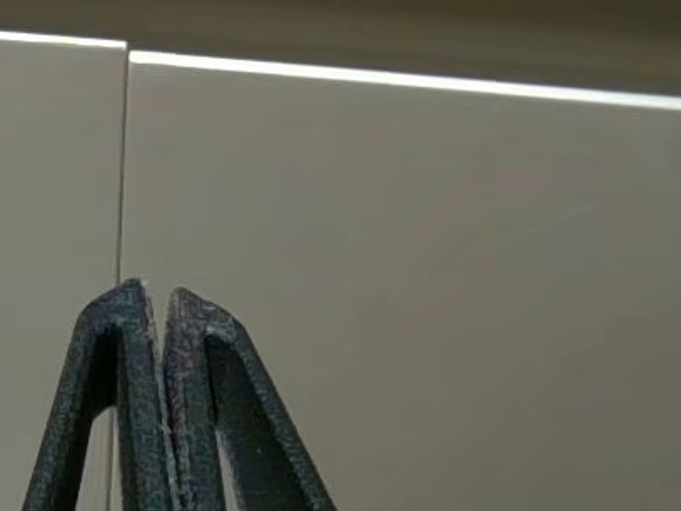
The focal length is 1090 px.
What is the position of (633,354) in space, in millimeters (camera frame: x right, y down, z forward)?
(80, 29, 337)

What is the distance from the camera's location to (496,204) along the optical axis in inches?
11.87

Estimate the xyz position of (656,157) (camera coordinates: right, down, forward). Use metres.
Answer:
(0.074, -0.023, 0.296)

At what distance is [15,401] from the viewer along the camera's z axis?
338 millimetres

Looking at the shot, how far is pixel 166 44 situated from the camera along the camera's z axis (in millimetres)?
270

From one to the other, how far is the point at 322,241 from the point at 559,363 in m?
0.083

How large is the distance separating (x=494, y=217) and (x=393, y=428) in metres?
0.083

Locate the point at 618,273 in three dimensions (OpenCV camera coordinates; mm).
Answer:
(71, 6, 317)

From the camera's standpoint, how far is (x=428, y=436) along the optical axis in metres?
0.355

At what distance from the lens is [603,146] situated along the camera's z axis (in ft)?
0.961

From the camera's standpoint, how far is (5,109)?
10.70 inches

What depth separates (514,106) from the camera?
0.285m

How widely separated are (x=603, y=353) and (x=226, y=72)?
140 mm

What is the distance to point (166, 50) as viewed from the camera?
0.271 meters

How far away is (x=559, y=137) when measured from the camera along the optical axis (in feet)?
0.955
